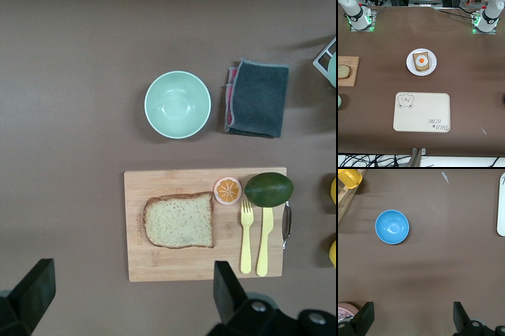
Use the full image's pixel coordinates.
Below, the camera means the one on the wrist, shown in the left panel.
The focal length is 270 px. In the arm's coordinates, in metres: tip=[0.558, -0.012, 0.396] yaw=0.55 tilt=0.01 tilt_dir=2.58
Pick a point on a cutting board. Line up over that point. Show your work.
Cutting board: at (167, 262)
Spot straight below the gripper: (148, 177)
Offset right in the image: about 0.038 m
Offset up in the image: about -0.184 m
Image right, in the arm's axes = (cos(yaw), sin(yaw)) = (cos(0.55), sin(0.55)) = (0.853, 0.523)
Image up, in the arm's axes = (-sin(yaw), cos(yaw)) = (-0.523, 0.853)
Move = offset right * image right + offset up * image up = 0.038 * (0.853, 0.523) + (-0.184) * (-0.523, 0.853) = (0.129, -0.137) m
New position = tip + move = (0.558, -0.012) + (0.129, -0.137) = (0.687, -0.149) m
Distance to move = sqrt(0.129^2 + (-0.137)^2) = 0.188 m
Lined up already (within 0.02 m)? 0.188 >= 0.02, so no
